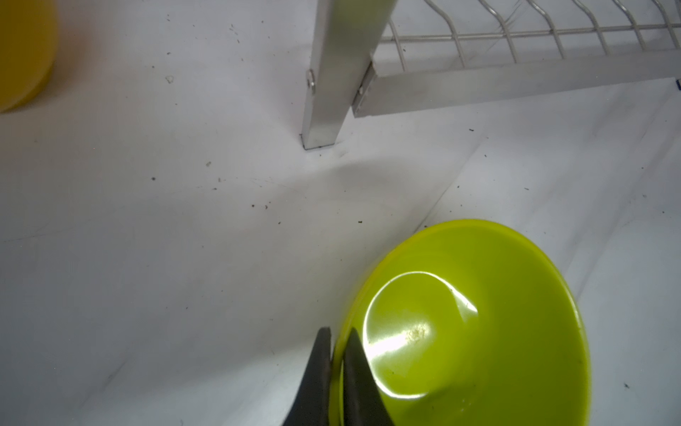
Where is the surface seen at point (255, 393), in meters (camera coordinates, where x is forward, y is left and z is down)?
(0.127, 0.043, 0.092)

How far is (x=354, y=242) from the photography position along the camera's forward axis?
148 mm

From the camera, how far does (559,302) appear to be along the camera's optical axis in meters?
0.104

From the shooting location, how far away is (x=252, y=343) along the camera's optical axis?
0.130m

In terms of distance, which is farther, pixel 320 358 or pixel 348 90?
pixel 348 90

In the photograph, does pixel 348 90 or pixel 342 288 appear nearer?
pixel 348 90

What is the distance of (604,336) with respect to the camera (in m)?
0.177

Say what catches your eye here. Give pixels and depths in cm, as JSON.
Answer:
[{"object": "lime green bowl", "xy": [479, 313], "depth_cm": 13.2}]

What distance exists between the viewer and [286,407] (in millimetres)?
129

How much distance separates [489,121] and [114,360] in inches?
10.54

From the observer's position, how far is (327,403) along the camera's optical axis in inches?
2.53

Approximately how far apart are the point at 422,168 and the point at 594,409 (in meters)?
0.198

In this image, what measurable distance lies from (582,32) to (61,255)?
16.08 inches

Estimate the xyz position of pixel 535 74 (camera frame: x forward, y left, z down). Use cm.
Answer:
(11.5, -9.5, -6.0)

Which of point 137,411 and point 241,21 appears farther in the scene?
point 241,21

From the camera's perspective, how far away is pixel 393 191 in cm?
15.8

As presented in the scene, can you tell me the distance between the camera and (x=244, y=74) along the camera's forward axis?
14.8 cm

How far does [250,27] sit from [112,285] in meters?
0.158
